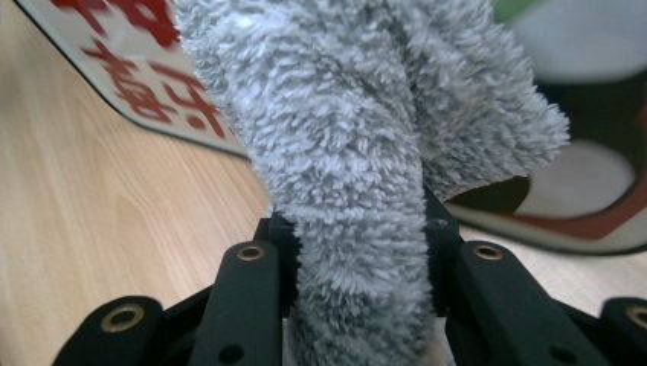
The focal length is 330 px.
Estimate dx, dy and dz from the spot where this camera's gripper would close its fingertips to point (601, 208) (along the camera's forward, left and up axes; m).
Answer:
(0.005, -0.091, -0.001)

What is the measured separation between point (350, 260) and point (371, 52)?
0.145 ft

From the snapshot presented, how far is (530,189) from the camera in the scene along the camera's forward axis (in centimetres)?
12.4

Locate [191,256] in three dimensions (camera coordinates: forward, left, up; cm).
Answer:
(19.8, 7.8, -4.4)

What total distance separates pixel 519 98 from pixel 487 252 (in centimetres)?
3.6

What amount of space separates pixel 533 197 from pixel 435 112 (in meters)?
0.078

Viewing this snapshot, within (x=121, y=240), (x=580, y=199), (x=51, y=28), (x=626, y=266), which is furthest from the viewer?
(x=121, y=240)

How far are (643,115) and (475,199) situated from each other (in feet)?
0.209

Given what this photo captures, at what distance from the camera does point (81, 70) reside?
205 mm

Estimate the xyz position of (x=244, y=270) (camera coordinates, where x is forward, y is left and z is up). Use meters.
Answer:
(0.069, 0.016, -0.018)

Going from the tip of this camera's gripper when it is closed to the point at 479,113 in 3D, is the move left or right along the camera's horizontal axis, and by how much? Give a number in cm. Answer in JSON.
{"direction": "right", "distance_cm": 2.8}

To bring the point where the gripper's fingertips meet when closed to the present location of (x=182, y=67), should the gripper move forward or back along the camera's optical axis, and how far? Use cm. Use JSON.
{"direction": "forward", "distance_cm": 4.3}

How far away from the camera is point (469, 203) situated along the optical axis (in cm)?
14.6

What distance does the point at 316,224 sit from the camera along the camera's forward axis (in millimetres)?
73

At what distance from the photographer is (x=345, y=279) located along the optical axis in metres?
0.073

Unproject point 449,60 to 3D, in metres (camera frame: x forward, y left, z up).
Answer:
(0.069, -0.027, 0.026)

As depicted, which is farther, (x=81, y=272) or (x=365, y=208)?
(x=81, y=272)

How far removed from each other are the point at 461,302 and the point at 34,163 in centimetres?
32.8

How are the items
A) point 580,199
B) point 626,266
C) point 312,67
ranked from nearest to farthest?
1. point 312,67
2. point 580,199
3. point 626,266

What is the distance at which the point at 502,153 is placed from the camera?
0.082 meters

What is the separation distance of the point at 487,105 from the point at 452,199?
7.9 cm

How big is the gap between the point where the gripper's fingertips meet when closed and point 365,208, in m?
0.041

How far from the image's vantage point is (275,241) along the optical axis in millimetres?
80

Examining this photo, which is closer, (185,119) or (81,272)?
(185,119)

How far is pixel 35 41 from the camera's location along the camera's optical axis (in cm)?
31.4

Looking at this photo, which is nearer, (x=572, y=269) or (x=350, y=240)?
(x=350, y=240)

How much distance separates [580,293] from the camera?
13.9 cm
